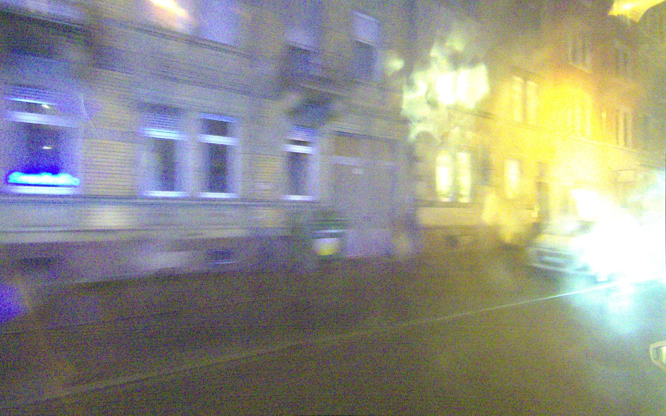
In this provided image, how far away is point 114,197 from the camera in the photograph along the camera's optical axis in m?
7.16

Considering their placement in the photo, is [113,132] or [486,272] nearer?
[113,132]

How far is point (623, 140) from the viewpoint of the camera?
19946 millimetres

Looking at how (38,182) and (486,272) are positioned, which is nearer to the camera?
(38,182)

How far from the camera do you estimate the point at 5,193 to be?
6.34 m

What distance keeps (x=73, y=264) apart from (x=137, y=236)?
1197mm

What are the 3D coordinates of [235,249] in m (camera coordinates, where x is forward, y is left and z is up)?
(8.37, 2.45, -0.92)

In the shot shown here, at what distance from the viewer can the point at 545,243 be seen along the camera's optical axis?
8774 mm

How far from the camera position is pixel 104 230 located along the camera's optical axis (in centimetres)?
717

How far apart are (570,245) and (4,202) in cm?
1213

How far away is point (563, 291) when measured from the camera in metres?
7.62

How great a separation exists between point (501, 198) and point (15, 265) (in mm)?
14986

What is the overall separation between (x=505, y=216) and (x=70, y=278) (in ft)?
47.4

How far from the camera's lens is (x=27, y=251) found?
21.1 ft

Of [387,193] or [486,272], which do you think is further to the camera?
[387,193]

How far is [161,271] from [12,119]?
156 inches

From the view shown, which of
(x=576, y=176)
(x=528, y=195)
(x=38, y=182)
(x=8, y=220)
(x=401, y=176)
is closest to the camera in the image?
(x=8, y=220)

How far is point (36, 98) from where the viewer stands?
6.79 meters

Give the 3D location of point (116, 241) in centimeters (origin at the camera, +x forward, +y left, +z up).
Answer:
(718, 461, -63)

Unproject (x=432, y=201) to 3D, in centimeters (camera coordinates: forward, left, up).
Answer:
(1174, -333, 31)

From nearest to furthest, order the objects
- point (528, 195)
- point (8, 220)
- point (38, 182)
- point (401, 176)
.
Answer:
point (8, 220) → point (38, 182) → point (401, 176) → point (528, 195)

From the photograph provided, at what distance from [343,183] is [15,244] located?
24.8 ft

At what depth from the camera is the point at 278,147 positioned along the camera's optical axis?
29.9ft
